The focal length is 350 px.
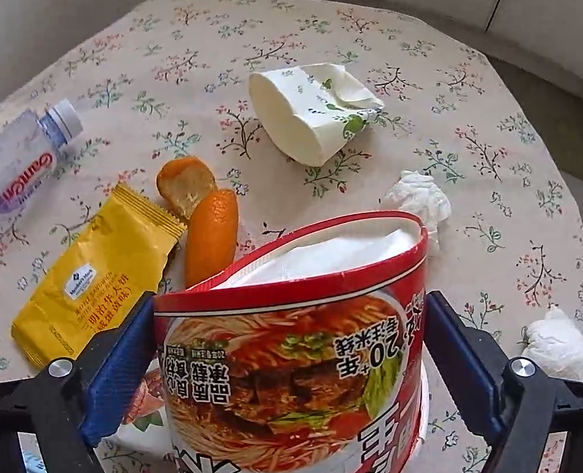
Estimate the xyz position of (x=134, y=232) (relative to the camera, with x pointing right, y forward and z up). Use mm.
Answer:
(-96, 200, 1)

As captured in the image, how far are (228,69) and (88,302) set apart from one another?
231 mm

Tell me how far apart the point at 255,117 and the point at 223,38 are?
0.13m

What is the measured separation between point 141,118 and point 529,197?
337 millimetres

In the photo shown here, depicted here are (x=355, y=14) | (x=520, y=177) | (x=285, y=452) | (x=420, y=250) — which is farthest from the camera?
(x=355, y=14)

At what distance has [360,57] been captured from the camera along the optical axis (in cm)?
31.3

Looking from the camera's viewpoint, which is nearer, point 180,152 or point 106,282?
point 106,282

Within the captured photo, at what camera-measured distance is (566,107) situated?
2.413ft

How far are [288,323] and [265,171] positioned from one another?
182 mm

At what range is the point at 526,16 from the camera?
0.62m

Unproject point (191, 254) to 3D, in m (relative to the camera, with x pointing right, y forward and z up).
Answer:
(-0.055, 0.190, -0.010)

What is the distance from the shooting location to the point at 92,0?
452 mm

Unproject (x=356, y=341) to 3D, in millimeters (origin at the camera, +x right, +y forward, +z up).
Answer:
(15, 76, -24)

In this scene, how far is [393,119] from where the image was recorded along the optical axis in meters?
0.27

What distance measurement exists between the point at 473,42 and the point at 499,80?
621 mm

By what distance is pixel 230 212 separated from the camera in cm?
20.0

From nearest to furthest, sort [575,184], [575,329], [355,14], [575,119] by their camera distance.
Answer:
1. [575,329]
2. [355,14]
3. [575,184]
4. [575,119]

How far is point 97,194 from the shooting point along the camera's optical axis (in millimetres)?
224

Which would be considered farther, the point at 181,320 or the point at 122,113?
the point at 122,113

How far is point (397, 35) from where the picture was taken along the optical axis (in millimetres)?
342

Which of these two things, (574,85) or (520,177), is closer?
(520,177)

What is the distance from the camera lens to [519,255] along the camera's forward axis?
22.3 centimetres

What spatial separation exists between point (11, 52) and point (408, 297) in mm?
589
